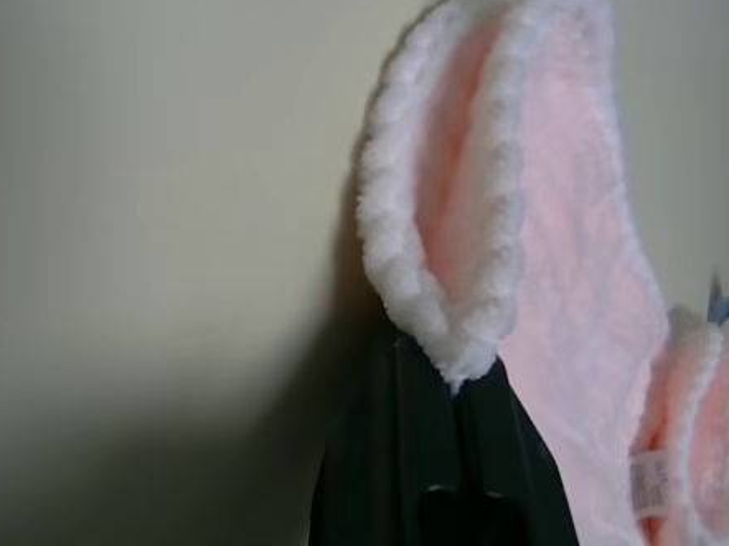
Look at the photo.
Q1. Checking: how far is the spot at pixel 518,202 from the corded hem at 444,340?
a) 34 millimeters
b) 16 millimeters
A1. a

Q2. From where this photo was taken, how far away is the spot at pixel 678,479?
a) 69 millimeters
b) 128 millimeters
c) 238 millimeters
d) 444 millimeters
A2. c

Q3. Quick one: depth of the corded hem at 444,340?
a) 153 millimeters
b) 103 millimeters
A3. b

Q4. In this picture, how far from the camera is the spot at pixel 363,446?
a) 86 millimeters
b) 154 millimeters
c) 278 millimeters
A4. a

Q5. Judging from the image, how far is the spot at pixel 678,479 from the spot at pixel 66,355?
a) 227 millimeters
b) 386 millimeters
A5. a

